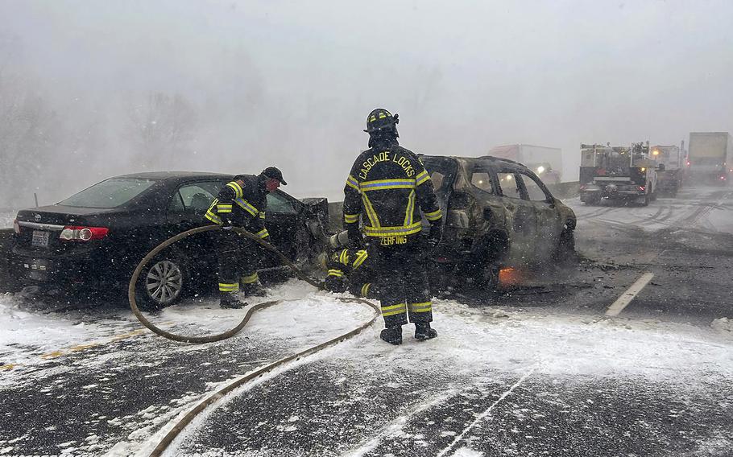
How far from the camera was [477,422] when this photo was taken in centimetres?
288

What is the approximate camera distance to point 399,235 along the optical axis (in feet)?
13.8

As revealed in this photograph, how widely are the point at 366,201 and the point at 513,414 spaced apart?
6.52 ft

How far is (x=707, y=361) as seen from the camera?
3746 millimetres

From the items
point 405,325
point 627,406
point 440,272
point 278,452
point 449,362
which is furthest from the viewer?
point 440,272

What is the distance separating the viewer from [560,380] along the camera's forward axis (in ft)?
11.3

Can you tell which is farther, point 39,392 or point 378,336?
point 378,336

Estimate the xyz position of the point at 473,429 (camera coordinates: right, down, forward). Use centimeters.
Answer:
(56, 106, 279)

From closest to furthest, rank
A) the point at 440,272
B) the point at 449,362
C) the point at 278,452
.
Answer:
the point at 278,452 → the point at 449,362 → the point at 440,272

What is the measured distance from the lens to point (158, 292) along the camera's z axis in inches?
217

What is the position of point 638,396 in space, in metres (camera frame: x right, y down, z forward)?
(1.64, 1.01, 3.20)

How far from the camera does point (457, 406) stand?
3.07 m

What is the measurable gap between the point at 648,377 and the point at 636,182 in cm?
1859

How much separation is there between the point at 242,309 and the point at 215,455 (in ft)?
10.3

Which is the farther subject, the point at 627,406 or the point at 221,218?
the point at 221,218

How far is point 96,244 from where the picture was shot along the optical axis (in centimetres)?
504

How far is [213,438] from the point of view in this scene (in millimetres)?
2740

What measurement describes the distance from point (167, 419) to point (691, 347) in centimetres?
375

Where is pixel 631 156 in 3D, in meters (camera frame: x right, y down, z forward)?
(10.02, -2.72, 20.06)

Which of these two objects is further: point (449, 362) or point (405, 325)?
point (405, 325)

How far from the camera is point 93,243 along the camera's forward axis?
16.5ft

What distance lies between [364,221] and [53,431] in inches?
101

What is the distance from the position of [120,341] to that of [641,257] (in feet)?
27.3
